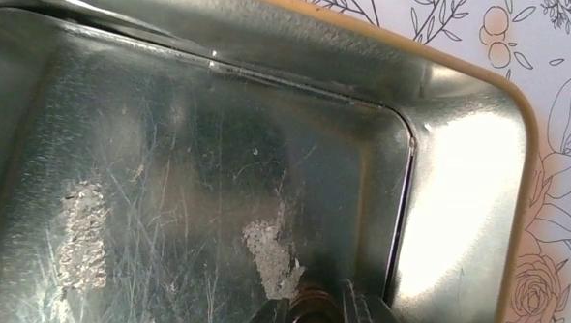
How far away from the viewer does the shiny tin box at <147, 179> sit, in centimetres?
Roughly 10.7 centimetres from the viewpoint.
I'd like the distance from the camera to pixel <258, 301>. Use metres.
Approximately 0.112 metres.
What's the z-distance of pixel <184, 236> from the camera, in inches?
I'd estimate 4.3 inches.
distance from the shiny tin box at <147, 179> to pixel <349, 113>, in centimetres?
Approximately 5.6 centimetres.
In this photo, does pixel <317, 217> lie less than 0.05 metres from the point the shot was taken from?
nope
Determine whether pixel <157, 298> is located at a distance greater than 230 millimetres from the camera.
nope
